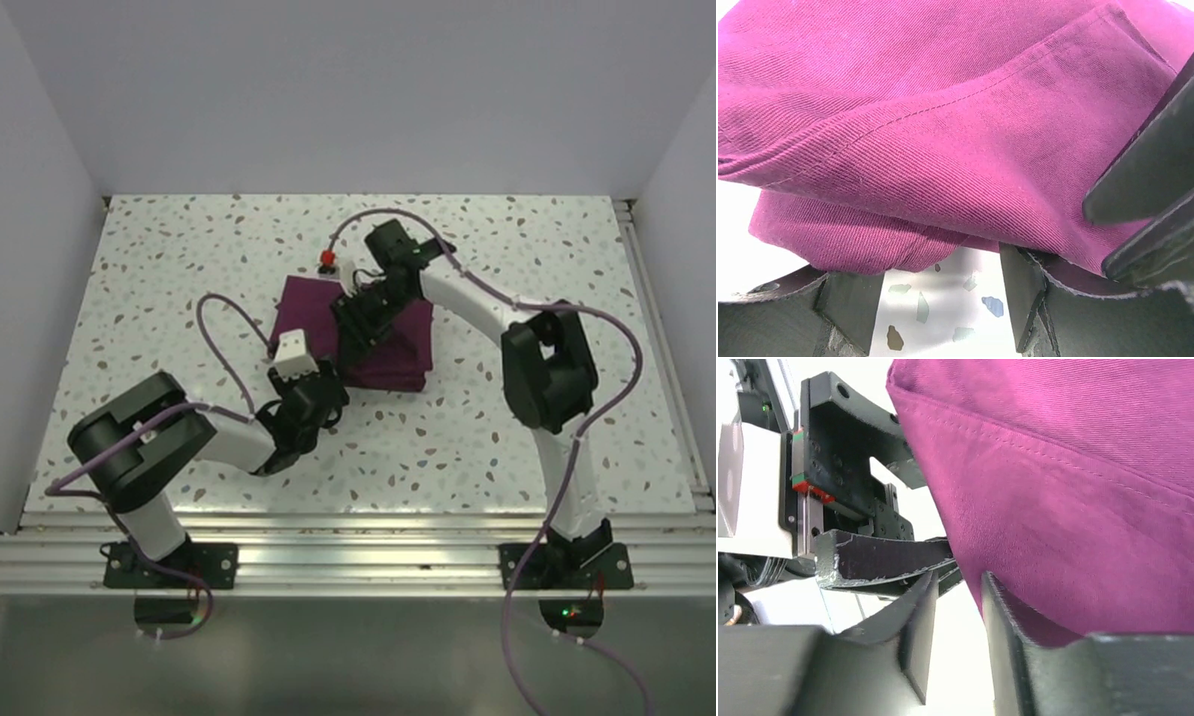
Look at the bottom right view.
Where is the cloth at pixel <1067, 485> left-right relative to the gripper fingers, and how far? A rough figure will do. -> 5 centimeters right
